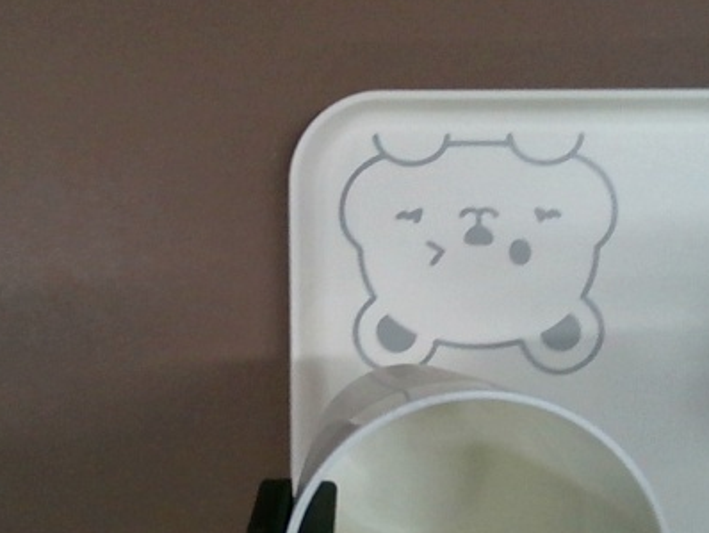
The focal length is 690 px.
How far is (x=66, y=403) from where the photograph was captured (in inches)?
10.34

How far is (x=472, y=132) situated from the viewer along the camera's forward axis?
10.25 inches

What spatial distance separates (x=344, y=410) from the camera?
0.19 metres

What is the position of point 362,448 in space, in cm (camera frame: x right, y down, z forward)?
(0.2, 5.6, 21.1)

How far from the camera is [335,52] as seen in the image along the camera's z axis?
263 mm

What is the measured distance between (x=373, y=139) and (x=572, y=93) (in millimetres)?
74

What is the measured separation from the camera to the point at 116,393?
263 mm

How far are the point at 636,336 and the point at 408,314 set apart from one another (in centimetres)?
8.6

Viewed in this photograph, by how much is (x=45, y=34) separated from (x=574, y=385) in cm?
24.2

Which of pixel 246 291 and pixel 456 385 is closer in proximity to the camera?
pixel 456 385

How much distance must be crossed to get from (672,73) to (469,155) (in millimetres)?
83

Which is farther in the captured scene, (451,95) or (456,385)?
(451,95)

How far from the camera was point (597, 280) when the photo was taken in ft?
0.86

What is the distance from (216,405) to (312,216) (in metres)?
0.08

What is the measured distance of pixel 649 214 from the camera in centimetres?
26.1

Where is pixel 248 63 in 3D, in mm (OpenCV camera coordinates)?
(-40, -77, 263)

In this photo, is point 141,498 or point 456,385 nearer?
point 456,385

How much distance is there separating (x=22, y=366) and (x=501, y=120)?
206 millimetres

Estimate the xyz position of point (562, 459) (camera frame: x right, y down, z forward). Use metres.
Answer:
(0.054, 0.050, 0.180)

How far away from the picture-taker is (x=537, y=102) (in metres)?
0.26

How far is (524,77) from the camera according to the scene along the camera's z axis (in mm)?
264
